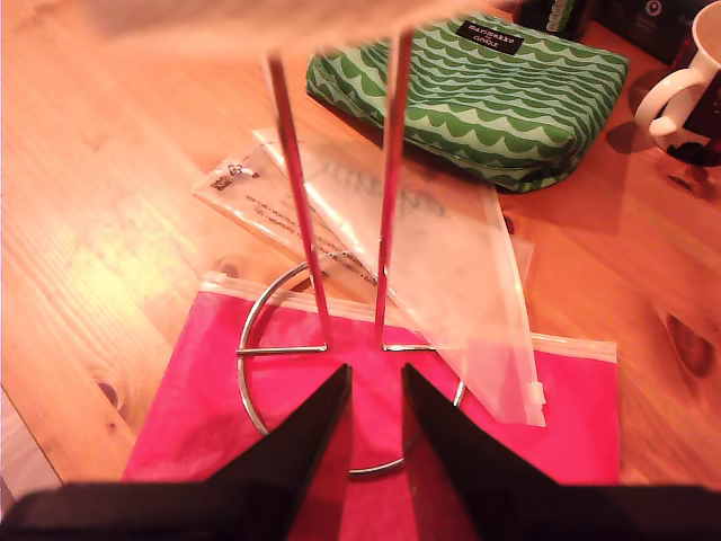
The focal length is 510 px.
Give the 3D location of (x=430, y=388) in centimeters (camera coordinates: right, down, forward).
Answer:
(1.4, 2.6, 11.4)

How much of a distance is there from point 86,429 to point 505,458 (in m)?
0.277

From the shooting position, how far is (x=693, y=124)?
34.3cm

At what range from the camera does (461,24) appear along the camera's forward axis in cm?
42.0

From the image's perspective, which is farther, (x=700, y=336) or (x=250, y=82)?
(x=250, y=82)

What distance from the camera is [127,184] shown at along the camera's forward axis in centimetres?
37.0

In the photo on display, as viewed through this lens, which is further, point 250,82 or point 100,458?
point 250,82

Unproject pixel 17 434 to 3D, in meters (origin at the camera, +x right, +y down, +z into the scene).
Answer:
(-0.197, 0.090, 0.287)

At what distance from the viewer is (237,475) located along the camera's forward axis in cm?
8.0

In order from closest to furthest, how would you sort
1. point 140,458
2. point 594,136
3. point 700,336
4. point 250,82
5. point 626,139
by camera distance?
point 140,458
point 700,336
point 594,136
point 626,139
point 250,82

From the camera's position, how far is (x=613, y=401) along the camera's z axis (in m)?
0.289

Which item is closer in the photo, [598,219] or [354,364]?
[354,364]

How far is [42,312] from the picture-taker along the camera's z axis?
12.70 inches

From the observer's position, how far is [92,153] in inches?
15.11

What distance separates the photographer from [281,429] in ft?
0.312

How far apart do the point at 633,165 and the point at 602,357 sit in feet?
0.510

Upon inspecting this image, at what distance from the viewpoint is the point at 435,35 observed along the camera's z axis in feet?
1.360

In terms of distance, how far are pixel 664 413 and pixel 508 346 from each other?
9.0 centimetres

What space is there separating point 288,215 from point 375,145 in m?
0.088

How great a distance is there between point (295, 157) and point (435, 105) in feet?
0.350

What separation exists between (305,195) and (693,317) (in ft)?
0.855

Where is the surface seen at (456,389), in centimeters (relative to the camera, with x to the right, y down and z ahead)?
(5.1, 6.7, 29.5)

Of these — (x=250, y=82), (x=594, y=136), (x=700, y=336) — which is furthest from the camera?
(x=250, y=82)
